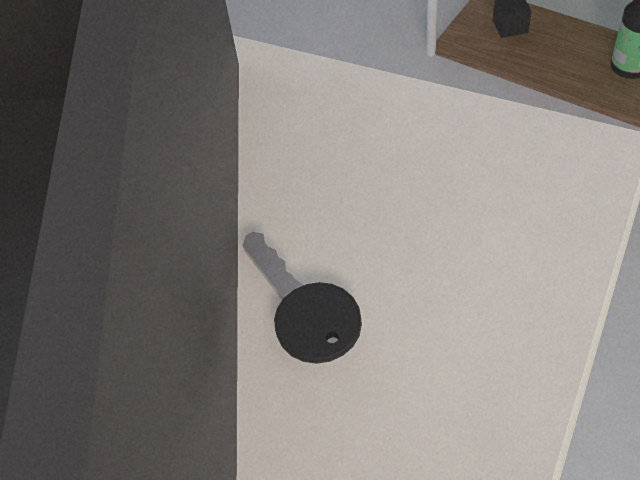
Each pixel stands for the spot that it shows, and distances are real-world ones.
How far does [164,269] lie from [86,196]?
0.03 m

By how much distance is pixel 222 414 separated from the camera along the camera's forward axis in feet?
0.72

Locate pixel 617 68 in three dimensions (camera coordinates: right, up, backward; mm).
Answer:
(529, 305, -1476)

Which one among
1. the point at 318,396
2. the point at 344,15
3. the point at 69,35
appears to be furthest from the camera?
the point at 344,15

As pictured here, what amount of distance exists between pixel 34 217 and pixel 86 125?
0.15 meters

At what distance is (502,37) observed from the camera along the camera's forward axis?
5.138ft

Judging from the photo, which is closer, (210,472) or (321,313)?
(210,472)

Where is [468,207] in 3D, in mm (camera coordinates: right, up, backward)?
(50, 11, -282)

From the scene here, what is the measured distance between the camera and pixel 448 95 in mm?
314

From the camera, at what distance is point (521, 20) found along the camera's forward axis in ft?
5.06

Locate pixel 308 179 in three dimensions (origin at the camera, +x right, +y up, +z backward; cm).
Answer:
(-0.4, 2.2, -29.5)

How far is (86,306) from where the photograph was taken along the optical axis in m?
0.12

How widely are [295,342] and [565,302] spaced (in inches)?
3.31

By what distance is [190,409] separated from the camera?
179 mm

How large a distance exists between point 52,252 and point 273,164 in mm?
174

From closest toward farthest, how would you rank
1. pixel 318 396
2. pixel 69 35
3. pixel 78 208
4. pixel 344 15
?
pixel 78 208 → pixel 318 396 → pixel 69 35 → pixel 344 15

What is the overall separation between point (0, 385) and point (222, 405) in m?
0.08

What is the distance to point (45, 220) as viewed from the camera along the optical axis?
0.14m

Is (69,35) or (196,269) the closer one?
(196,269)

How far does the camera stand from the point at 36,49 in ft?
1.01

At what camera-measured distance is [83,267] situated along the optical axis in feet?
0.42

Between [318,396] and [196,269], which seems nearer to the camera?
[196,269]

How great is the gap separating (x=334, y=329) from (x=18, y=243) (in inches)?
4.54
